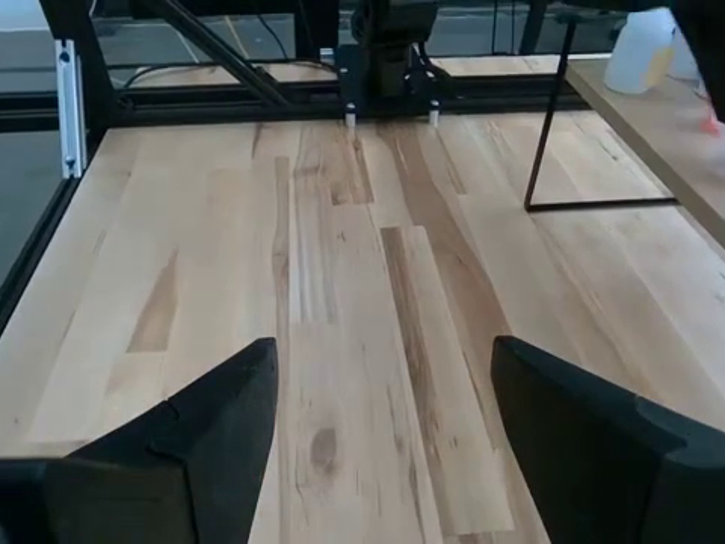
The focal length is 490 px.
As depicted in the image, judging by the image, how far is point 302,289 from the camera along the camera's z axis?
0.413m

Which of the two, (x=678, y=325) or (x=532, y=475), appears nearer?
(x=532, y=475)

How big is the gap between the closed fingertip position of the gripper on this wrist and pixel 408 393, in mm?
247

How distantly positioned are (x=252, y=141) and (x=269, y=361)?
1.733 feet

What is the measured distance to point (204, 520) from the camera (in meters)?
0.063

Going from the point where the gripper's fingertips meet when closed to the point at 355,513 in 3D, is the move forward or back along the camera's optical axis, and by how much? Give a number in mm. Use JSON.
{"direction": "forward", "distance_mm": 178}

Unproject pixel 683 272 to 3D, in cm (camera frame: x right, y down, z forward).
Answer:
(28.5, 0.1, 44.1)

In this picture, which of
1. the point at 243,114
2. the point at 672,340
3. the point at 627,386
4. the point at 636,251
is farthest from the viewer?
the point at 243,114

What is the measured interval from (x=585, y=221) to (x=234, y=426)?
0.484m

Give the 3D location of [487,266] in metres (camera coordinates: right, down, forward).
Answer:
(0.111, -0.005, 0.439)

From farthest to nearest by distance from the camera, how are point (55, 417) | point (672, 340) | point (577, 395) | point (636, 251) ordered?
point (636, 251)
point (672, 340)
point (55, 417)
point (577, 395)

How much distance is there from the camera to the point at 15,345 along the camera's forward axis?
36.2 centimetres

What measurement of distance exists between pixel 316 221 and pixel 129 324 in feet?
0.634

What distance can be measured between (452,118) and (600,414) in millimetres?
603

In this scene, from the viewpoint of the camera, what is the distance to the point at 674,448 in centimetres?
6.0

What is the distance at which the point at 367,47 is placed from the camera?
0.577 meters

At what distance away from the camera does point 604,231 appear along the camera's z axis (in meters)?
0.477

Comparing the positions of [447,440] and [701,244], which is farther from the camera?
[701,244]

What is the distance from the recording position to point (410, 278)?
42.6 centimetres

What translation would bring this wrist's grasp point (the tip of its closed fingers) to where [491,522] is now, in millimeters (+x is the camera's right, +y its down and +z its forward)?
(69, 128, 177)

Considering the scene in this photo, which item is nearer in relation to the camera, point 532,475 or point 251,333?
point 532,475

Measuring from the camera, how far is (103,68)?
1.818 feet

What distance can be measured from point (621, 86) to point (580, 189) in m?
0.176

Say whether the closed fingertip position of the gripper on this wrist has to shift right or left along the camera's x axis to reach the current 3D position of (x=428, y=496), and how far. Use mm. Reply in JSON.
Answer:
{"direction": "right", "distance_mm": 33}

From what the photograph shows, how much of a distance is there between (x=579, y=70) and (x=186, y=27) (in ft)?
1.332

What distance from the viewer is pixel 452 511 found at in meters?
0.290

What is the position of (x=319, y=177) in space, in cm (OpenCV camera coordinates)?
(-4.7, -10.2, 52.8)
